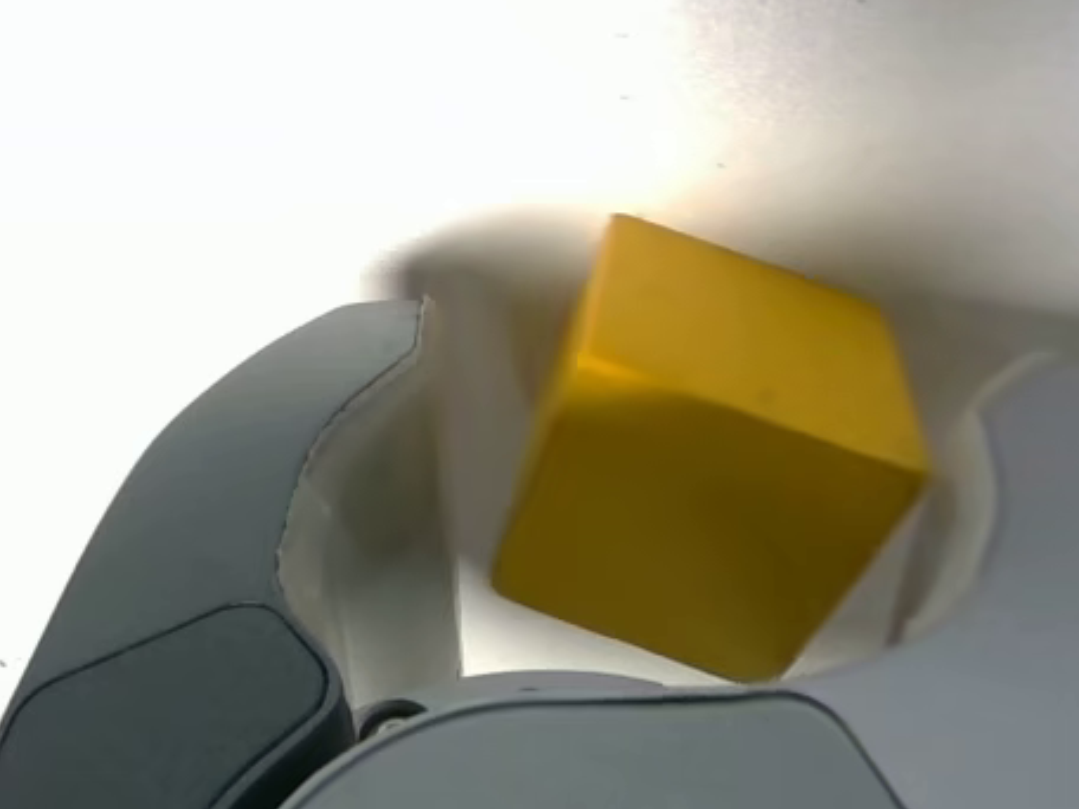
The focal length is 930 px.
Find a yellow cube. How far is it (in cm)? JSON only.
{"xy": [715, 455], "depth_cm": 10.2}
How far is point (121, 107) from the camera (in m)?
0.143
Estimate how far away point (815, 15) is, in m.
0.112
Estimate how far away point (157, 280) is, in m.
0.159
